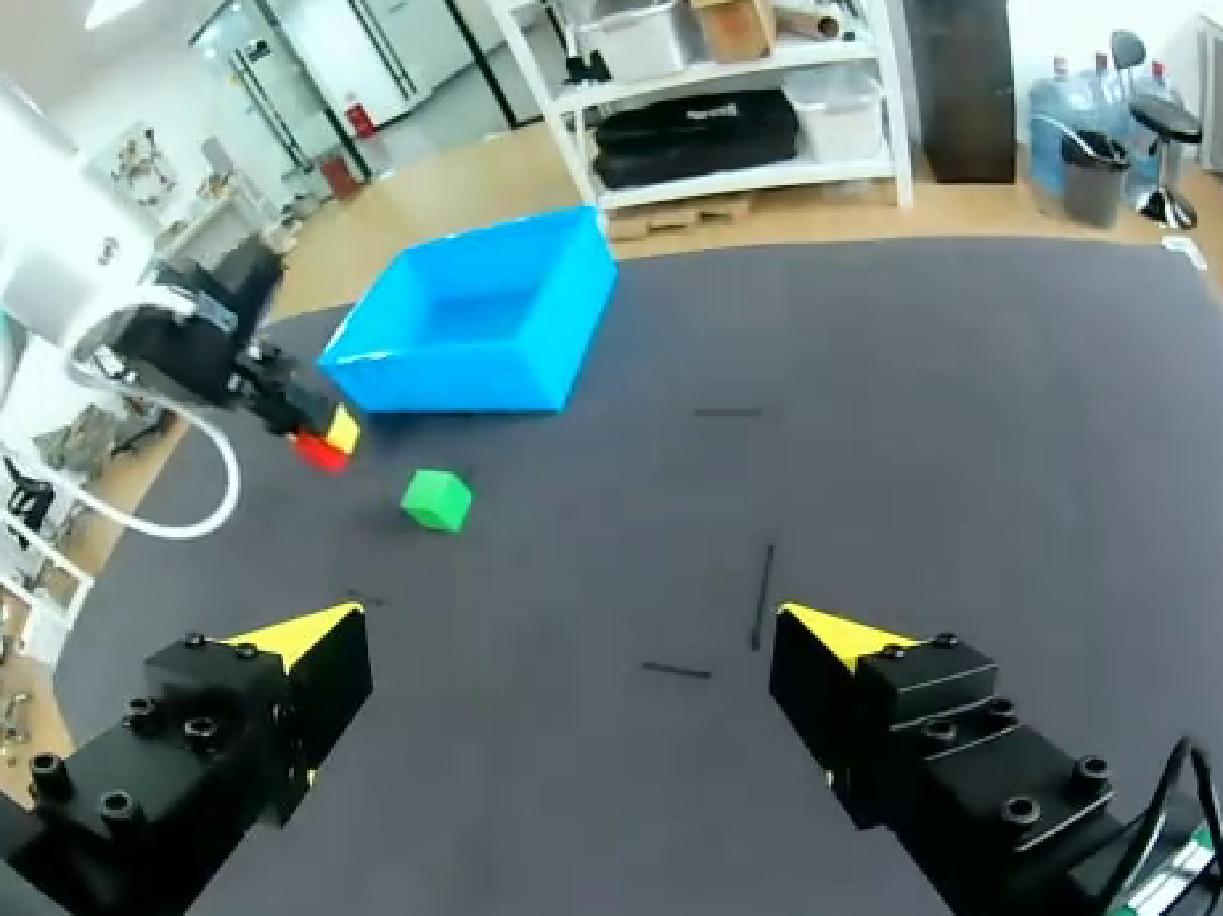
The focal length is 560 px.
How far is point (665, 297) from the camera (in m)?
0.446
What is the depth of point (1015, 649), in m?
0.188
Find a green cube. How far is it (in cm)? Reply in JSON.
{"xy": [440, 504], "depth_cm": 35.3}
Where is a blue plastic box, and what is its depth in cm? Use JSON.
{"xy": [480, 319], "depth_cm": 52.8}
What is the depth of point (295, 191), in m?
3.988
